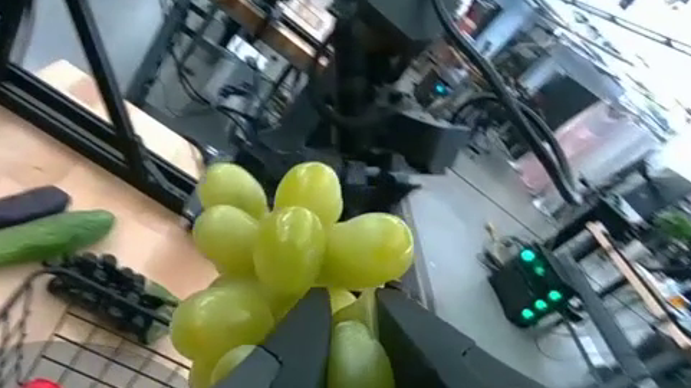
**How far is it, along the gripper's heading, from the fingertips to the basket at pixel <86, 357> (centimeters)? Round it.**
Still 28 centimeters.

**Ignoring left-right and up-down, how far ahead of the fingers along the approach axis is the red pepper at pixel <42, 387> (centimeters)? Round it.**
About 17 centimeters, forward only.

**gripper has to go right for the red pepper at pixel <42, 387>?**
nope

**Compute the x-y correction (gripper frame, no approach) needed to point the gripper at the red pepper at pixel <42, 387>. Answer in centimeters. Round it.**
The gripper should go 19 centimeters left and 16 centimeters down.

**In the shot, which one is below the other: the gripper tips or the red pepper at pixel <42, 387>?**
In the shot, the red pepper at pixel <42, 387> is below the gripper tips.

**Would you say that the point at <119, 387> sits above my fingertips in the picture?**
Nope.

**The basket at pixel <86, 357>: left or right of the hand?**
For the basket at pixel <86, 357>, it's left.

